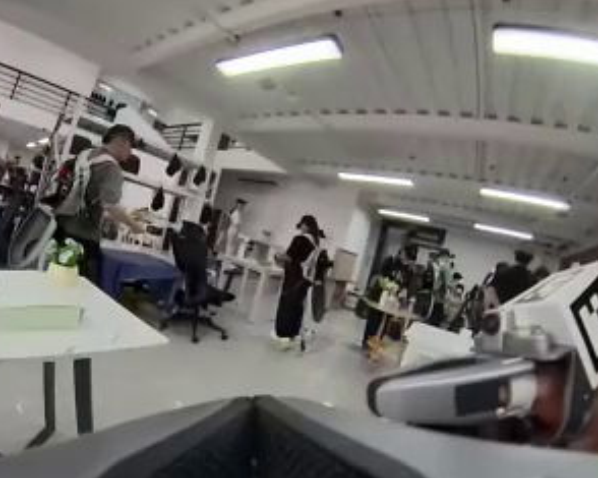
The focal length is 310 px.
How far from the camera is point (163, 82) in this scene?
3.488 meters

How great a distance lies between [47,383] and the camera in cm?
94.8

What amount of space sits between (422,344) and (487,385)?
1.811 metres

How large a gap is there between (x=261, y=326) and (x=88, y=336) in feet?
11.040

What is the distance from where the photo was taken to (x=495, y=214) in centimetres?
525.6

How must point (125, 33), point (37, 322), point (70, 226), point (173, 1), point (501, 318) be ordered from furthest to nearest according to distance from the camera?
point (125, 33), point (173, 1), point (70, 226), point (37, 322), point (501, 318)

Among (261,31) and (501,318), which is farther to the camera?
(261,31)

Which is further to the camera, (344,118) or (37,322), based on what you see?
(344,118)

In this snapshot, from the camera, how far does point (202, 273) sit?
8.841ft

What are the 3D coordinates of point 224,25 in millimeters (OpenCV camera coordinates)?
(-558, -1789, 2201)

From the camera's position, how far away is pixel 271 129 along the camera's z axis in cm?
441.0

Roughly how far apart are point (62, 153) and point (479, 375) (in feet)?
11.125

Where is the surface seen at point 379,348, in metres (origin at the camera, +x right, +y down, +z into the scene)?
(0.985, 1.303, 3.552)

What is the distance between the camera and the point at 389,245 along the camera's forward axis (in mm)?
6178

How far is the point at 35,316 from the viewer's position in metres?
0.590

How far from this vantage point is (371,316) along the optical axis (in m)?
3.721

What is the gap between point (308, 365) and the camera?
306.1 centimetres

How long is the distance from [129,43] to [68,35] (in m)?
0.688

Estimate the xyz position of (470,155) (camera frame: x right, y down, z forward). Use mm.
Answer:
(2386, -1142, 4002)

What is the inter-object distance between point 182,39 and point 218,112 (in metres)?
1.828

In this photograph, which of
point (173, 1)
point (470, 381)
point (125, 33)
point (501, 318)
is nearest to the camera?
point (470, 381)

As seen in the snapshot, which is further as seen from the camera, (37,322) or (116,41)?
(116,41)

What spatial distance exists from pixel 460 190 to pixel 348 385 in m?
3.876
